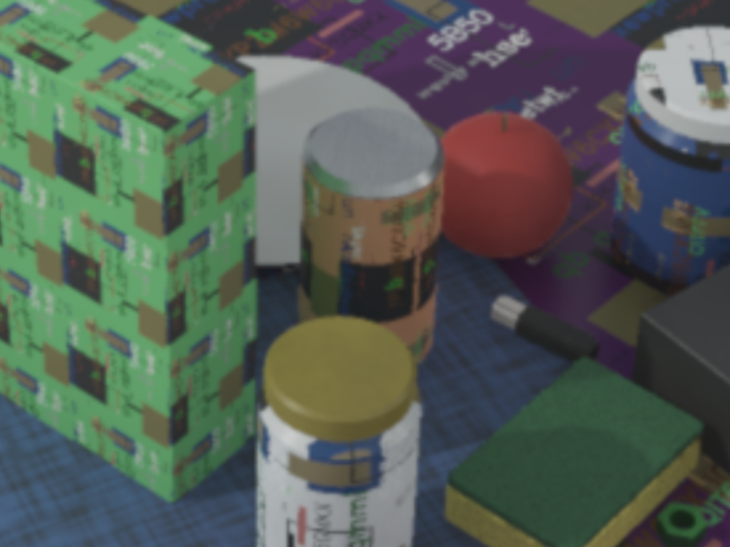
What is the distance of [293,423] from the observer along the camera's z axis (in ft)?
2.99

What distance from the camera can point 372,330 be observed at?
939 mm

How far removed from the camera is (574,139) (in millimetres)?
1243

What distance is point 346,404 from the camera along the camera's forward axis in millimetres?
906

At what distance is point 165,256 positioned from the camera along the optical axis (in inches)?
36.63

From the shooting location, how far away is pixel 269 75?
1256 millimetres

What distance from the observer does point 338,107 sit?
1.24 metres
